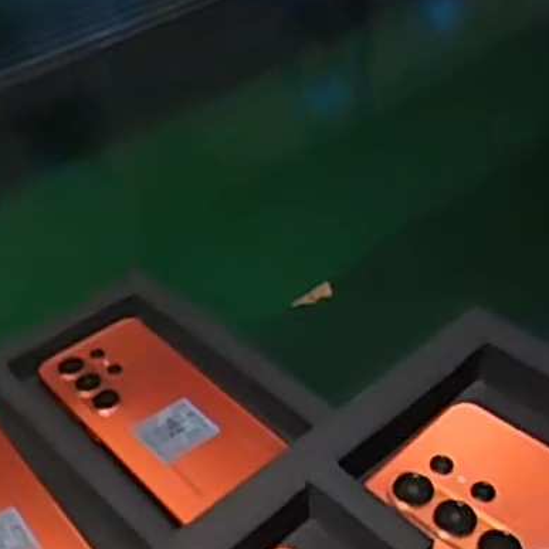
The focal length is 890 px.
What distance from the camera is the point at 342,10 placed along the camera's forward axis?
2.051 meters

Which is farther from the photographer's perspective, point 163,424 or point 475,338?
point 163,424

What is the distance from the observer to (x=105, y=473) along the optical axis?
48.1 centimetres

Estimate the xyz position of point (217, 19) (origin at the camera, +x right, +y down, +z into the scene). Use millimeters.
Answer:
(-136, -599, 2119)

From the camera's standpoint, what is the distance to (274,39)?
217.9 centimetres

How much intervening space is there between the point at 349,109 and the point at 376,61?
0.589ft

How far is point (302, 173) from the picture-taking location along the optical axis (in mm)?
2473

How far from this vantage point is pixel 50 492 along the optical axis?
47.3 cm

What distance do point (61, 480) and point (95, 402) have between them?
0.198ft

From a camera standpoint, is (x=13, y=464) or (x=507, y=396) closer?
(x=507, y=396)

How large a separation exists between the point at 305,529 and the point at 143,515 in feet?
0.417

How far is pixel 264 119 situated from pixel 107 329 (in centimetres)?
186.9

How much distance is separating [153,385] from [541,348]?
0.775 feet

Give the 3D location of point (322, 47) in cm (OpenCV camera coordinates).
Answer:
(11.1, -53.8, 215.8)

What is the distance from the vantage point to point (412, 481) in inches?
14.29

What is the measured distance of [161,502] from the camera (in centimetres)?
46.9

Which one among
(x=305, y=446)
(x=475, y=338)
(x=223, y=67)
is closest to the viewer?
(x=305, y=446)

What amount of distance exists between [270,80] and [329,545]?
79.82 inches

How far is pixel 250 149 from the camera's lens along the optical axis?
2.433 meters

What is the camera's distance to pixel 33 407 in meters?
0.519

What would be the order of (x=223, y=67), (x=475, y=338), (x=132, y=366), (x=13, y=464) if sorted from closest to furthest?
(x=475, y=338) → (x=13, y=464) → (x=132, y=366) → (x=223, y=67)

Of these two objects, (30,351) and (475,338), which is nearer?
(475,338)

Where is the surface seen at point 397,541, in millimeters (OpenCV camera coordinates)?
(45, 99, 330)
